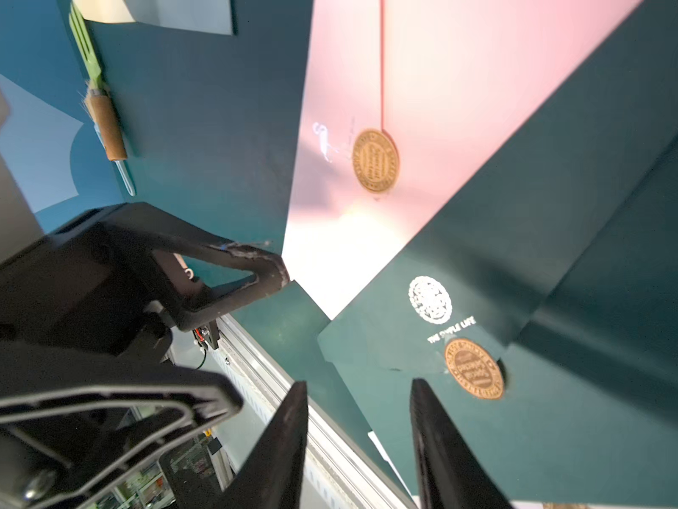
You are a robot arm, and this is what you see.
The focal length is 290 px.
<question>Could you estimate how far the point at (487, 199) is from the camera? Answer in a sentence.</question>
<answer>The z-distance from the camera to the point at (487, 199) is 10 centimeters.</answer>
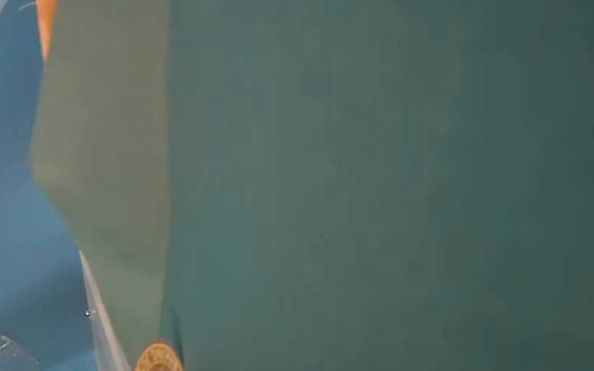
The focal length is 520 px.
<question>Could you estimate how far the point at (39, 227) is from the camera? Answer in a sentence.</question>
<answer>The z-distance from the camera to the point at (39, 227) is 47 centimeters.</answer>
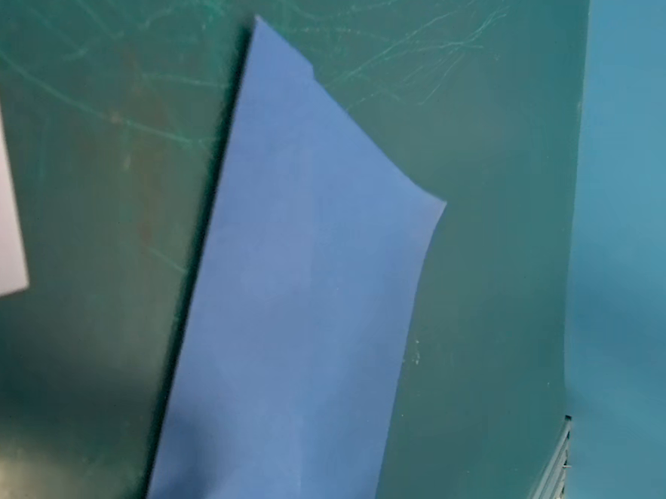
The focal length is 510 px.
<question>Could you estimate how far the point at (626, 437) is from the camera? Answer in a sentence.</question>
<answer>The z-distance from the camera to the point at (626, 437) is 51 centimeters.</answer>
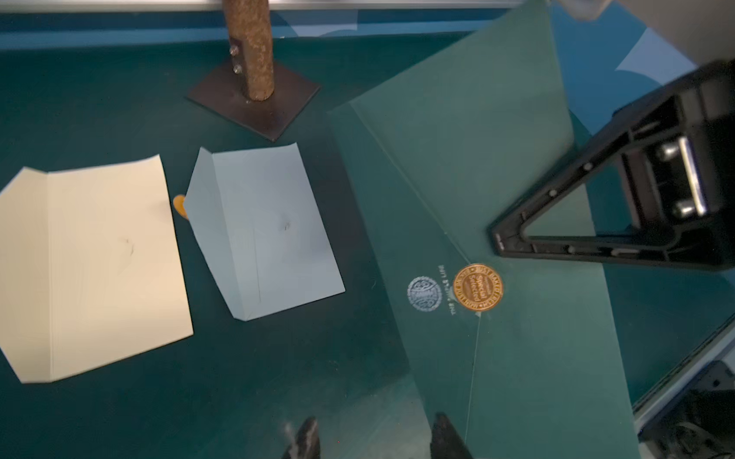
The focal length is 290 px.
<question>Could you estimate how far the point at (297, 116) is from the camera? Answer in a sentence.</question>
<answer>The z-distance from the camera to the point at (297, 116) is 44 centimeters.</answer>
